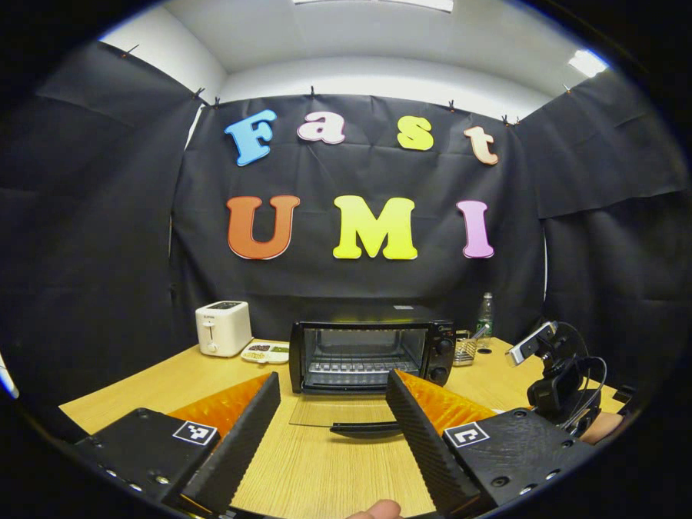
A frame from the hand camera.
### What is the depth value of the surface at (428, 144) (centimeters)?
100.9

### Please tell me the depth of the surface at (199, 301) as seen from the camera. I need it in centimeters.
87.5

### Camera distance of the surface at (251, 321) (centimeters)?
87.8

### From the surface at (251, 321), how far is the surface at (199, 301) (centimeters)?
25.0

